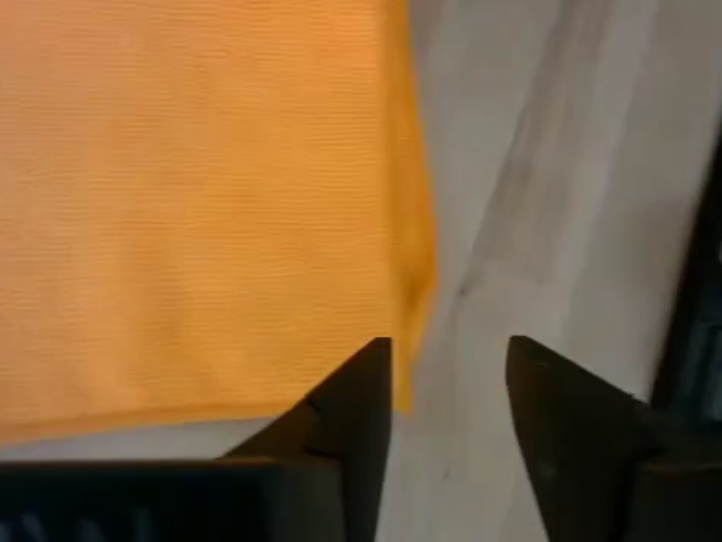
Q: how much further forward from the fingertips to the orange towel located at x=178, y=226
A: 7.0 cm
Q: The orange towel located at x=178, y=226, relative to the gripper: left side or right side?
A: Left
